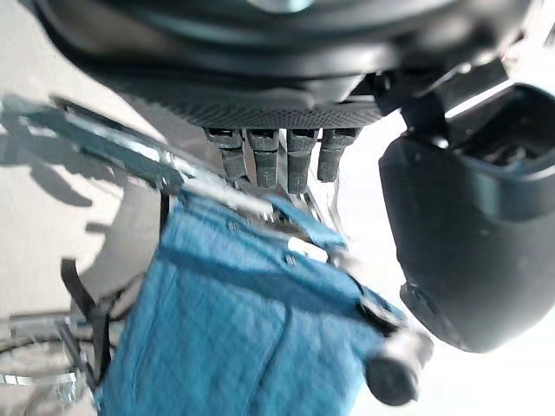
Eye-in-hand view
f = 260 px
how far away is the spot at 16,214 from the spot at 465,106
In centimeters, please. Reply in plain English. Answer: My estimate is 86.3 centimetres.
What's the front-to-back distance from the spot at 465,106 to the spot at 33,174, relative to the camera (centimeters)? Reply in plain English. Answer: It's 54.6 centimetres farther away.
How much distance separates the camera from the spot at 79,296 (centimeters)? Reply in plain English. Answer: Roughly 65.1 centimetres from the viewpoint.
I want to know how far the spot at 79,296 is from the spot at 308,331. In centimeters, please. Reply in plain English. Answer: Somewhere around 63.8 centimetres.
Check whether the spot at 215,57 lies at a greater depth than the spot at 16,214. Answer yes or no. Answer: No.
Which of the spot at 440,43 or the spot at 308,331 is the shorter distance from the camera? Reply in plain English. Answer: The spot at 440,43 is closer to the camera.
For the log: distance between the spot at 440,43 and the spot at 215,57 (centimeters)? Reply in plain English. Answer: Estimated: 3.9 centimetres.
